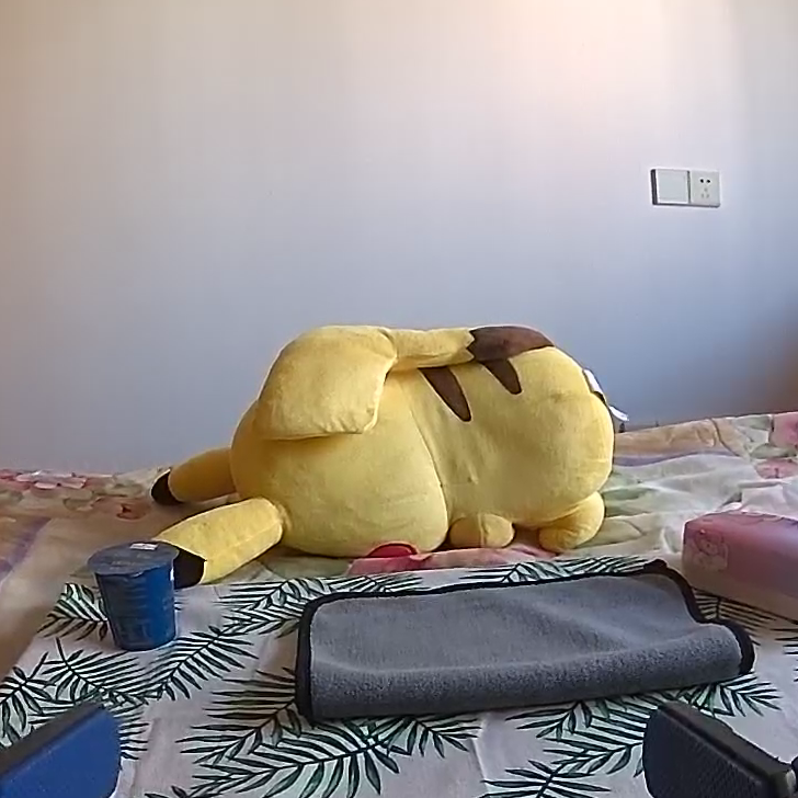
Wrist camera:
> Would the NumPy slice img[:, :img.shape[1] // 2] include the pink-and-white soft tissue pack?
No
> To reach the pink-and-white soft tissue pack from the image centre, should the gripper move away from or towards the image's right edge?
Towards
